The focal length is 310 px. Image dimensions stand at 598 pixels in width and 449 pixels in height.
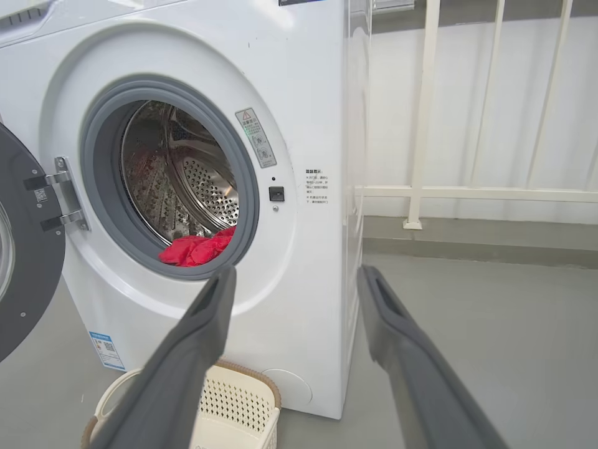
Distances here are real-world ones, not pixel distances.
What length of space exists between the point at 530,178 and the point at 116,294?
1.432m

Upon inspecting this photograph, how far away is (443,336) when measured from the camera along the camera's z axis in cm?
82.2

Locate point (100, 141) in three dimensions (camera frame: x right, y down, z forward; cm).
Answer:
(-34.5, -14.4, 52.2)

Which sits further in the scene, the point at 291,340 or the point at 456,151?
the point at 456,151

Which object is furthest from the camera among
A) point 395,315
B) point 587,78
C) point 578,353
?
point 587,78

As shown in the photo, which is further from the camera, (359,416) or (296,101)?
(359,416)

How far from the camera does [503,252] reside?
3.829 ft

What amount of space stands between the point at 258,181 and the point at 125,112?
10.93 inches

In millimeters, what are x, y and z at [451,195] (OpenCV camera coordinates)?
(639, -121, 1326)

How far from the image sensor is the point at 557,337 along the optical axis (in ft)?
2.584

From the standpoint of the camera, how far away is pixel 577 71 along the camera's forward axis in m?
1.097

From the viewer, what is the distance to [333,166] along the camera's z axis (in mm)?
404

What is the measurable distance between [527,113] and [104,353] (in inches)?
63.20

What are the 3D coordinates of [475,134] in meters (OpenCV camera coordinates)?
(0.712, -0.363, 1.286)

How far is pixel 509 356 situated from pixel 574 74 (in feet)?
3.357

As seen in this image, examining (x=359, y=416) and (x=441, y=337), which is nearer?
(x=359, y=416)

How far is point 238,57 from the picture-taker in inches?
15.26

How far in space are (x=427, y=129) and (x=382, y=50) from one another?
37.9 centimetres

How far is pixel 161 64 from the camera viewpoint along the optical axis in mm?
434

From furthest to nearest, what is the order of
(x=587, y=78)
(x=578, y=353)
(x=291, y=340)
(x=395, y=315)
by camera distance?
(x=587, y=78), (x=578, y=353), (x=291, y=340), (x=395, y=315)

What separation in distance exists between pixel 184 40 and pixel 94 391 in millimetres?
792

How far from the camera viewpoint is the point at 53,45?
1.473 feet

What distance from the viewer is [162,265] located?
57.2 centimetres
